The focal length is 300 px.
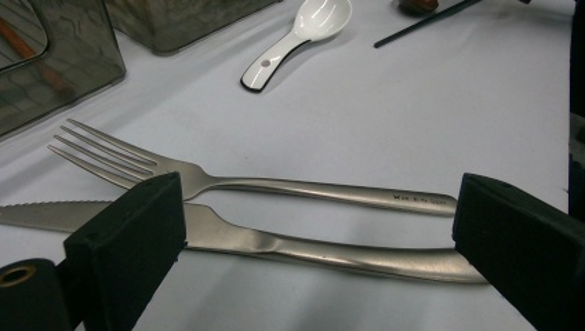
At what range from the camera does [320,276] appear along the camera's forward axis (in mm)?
128

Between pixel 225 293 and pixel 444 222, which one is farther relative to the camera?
pixel 444 222

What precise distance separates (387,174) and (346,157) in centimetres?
2.4

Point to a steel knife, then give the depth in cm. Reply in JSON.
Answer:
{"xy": [290, 247], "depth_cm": 13.0}

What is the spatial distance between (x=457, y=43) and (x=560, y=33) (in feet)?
0.505

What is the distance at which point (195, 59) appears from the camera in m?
0.208

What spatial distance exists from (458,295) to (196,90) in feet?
0.591

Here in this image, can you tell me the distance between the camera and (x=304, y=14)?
24.5cm

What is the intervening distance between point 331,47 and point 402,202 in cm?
14.8

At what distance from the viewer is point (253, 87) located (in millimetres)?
194

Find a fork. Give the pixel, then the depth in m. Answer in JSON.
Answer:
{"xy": [290, 186], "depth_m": 0.150}

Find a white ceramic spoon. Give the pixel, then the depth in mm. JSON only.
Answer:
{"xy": [297, 36], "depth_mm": 223}

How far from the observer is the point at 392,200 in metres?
0.155

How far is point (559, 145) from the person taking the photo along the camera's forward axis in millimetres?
209

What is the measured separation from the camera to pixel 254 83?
7.67 inches

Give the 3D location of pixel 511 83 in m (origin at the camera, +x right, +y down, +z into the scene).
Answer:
(0.185, -0.069, 0.252)

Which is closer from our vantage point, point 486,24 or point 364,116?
point 364,116

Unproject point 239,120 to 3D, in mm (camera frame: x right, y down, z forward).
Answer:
(-32, -27, 179)

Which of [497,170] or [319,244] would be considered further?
[497,170]

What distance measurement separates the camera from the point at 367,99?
20.9 cm
